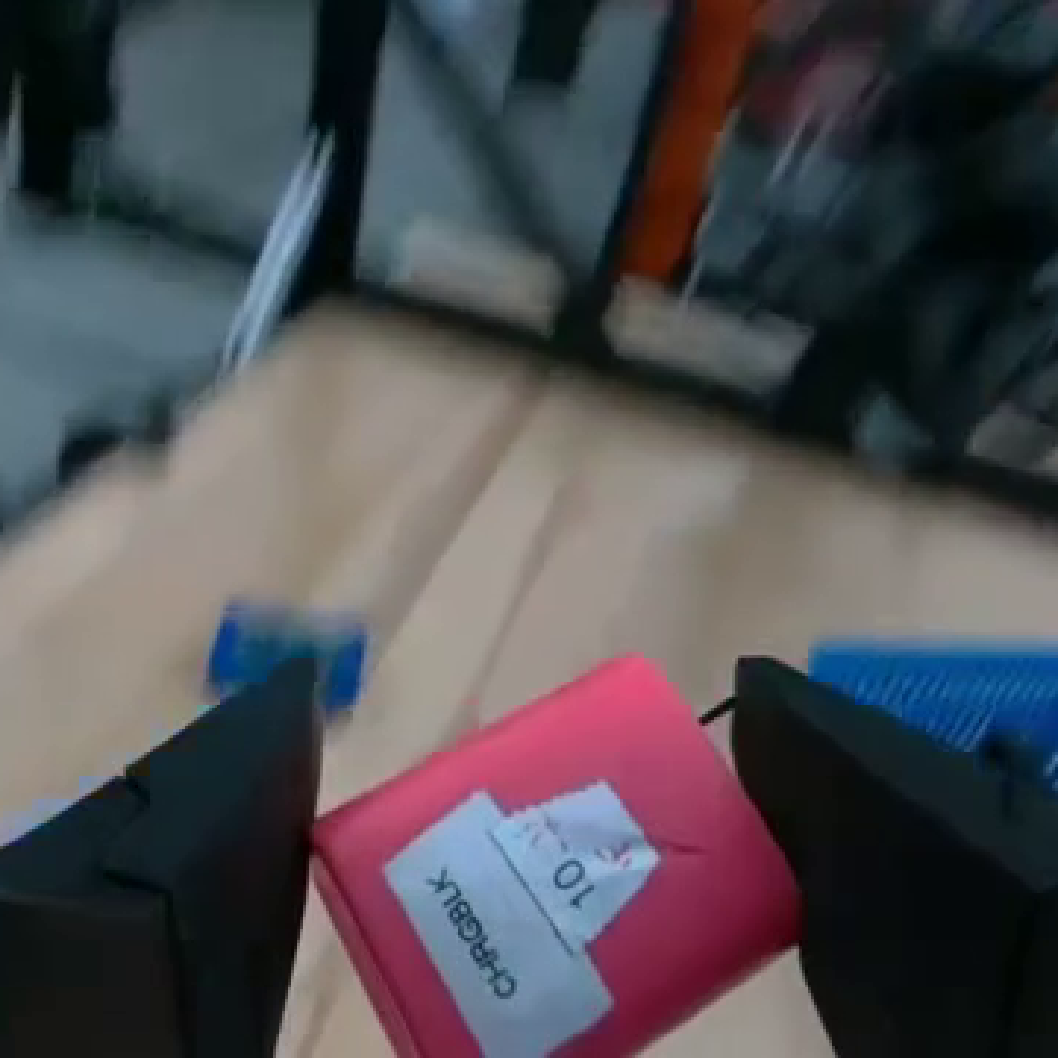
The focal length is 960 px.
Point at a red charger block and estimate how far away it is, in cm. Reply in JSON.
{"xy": [559, 880], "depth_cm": 8.1}
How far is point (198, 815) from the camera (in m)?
0.068
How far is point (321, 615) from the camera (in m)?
0.435
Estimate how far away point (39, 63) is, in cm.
68.9
